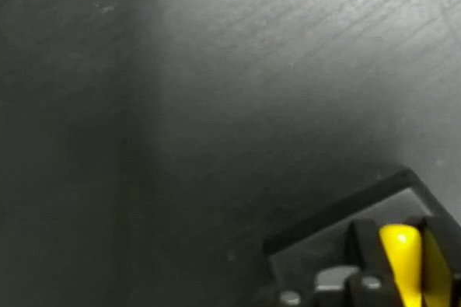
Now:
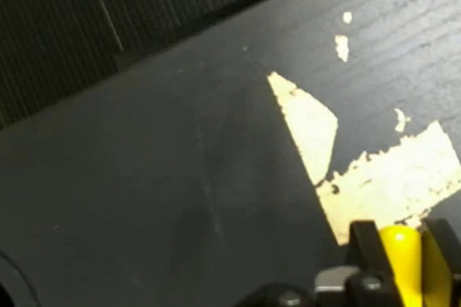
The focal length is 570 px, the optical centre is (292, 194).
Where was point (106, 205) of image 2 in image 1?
out of view
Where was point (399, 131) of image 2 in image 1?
out of view
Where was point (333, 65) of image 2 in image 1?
out of view
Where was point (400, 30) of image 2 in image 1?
out of view
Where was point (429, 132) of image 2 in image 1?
out of view
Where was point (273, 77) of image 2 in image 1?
out of view
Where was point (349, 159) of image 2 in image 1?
out of view
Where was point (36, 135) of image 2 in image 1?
out of view
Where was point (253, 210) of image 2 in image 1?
out of view
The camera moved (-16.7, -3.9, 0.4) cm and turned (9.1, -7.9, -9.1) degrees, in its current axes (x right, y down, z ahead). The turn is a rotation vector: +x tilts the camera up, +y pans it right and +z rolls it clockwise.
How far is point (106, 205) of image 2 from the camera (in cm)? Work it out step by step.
Same point in image 1: out of view, so can't triangulate
Estimated depth ≈ 21.1 cm
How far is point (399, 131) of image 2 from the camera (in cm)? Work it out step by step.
Same point in image 1: out of view, so can't triangulate
Estimated depth ≈ 19.9 cm
